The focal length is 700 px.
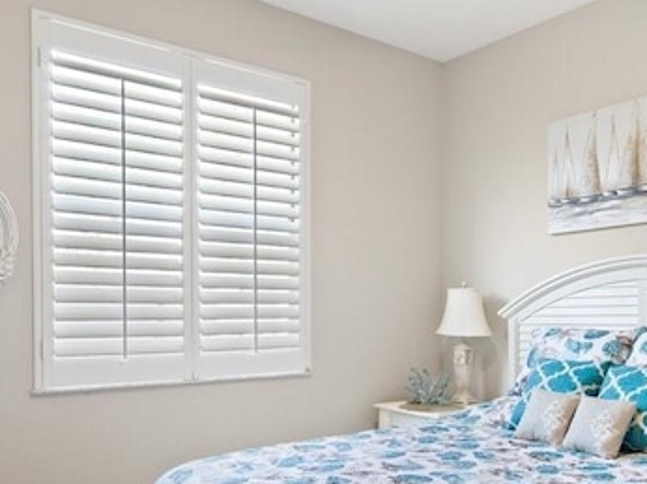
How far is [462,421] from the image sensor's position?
3077mm

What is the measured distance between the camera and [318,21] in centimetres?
402

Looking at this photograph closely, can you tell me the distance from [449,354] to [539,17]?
2.06 meters

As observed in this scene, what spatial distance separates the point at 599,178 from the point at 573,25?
87cm

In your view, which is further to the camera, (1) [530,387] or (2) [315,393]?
(2) [315,393]

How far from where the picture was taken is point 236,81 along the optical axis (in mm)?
3695

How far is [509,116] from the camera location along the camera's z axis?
4066 mm

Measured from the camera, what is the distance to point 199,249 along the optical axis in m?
3.51

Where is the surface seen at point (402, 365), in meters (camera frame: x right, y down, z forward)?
(0.49, 0.77, 4.23)

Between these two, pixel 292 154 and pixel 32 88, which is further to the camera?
pixel 292 154

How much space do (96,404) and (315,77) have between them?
2.06m

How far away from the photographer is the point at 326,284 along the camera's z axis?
155 inches

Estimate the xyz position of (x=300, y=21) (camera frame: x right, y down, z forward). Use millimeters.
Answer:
(-112, -1199, 3964)

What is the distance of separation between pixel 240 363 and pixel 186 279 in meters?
0.52

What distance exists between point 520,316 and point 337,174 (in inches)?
51.7

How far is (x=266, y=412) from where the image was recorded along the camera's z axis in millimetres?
3673

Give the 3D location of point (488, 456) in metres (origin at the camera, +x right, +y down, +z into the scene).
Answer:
(0.60, 0.78, 2.41)

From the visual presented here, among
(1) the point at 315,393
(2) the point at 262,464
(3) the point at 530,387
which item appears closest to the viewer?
(2) the point at 262,464

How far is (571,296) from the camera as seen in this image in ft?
11.3

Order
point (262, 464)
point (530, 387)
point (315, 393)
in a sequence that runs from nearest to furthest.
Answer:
point (262, 464) < point (530, 387) < point (315, 393)

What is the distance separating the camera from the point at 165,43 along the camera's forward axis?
11.5ft

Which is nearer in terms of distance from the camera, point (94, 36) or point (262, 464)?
point (262, 464)

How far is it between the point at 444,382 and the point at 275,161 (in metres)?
1.56
